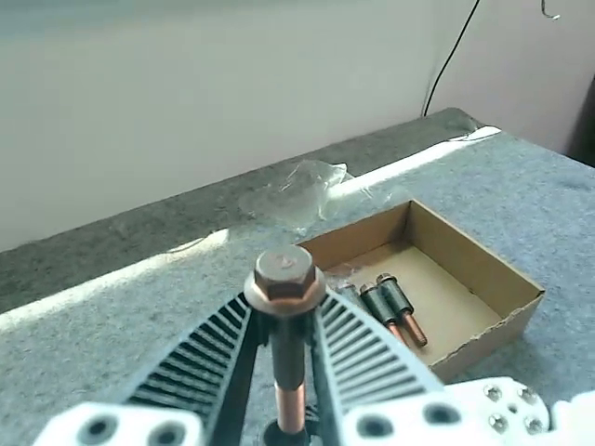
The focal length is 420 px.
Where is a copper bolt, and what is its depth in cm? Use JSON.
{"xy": [414, 329], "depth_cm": 34.7}
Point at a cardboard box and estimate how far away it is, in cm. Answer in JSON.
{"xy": [474, 302], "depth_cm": 38.5}
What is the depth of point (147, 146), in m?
0.476
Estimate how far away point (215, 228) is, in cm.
47.7
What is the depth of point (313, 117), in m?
0.588
